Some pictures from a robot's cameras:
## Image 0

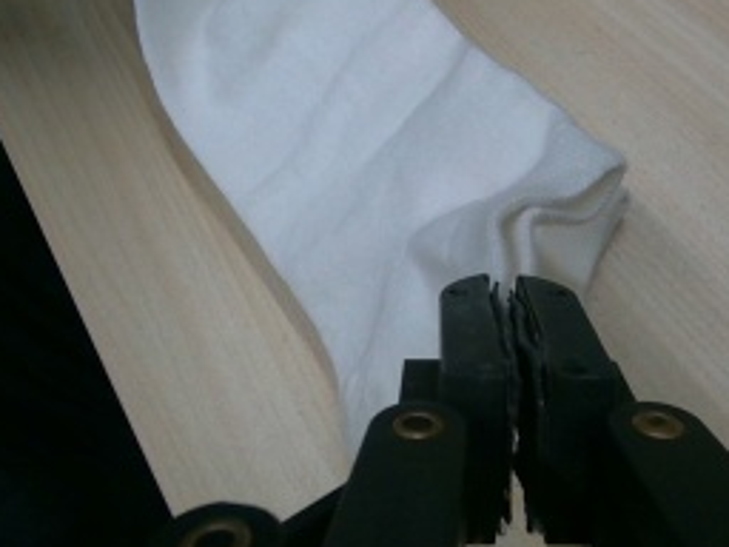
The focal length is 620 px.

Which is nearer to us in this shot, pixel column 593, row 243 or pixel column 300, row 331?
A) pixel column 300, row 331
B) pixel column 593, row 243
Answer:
B
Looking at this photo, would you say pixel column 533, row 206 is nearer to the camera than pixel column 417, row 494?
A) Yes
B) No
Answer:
B
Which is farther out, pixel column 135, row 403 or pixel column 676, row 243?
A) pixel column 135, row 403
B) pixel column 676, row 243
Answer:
A
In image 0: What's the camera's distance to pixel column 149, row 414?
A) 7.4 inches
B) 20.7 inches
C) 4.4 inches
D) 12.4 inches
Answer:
A
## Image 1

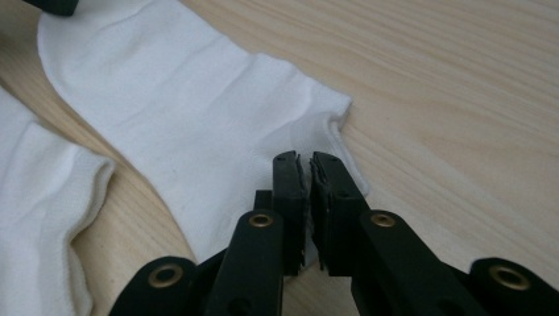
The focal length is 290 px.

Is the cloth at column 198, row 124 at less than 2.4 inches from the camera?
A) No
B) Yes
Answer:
A
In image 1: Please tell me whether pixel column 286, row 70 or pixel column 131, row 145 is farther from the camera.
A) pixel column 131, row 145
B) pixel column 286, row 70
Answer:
B
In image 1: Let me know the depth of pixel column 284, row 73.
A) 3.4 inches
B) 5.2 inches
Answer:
B
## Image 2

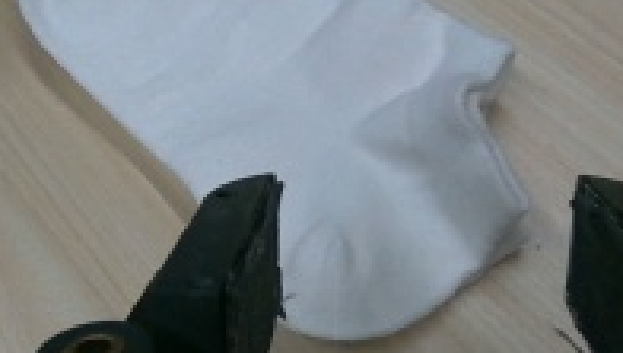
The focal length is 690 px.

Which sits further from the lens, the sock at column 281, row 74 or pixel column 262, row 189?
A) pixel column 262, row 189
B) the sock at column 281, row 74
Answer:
B
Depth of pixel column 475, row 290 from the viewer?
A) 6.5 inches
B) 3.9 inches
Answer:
A
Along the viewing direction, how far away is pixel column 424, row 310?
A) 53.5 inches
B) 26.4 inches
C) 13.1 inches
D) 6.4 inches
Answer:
D
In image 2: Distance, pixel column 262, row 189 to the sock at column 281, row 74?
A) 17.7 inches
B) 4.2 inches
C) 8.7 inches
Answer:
B
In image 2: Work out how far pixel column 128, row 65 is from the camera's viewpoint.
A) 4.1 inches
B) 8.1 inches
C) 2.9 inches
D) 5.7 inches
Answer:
B
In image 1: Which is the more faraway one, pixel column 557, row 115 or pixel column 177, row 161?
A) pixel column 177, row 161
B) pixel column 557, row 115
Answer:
B
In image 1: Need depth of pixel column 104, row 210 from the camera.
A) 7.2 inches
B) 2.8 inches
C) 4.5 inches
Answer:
C
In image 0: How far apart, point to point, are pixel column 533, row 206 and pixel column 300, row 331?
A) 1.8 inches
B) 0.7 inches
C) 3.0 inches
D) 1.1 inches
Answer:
C
